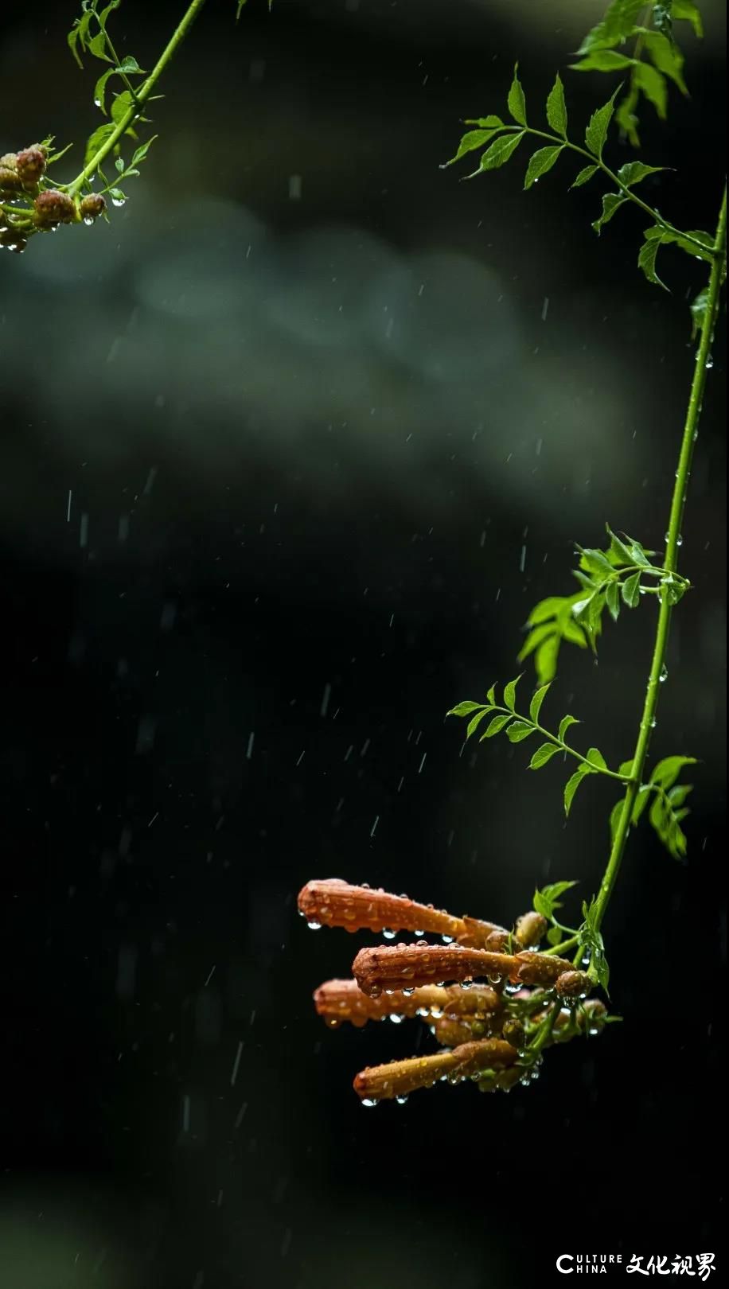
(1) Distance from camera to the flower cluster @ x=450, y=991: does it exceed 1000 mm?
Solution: No
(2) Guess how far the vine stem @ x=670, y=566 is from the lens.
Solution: Approximately 534 mm
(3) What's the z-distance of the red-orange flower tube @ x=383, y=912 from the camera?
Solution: Approximately 519 mm
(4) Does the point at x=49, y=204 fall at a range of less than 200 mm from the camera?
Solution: No
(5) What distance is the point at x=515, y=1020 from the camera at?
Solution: Approximately 530 mm
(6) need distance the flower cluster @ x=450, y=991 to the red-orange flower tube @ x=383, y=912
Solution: Approximately 33 mm
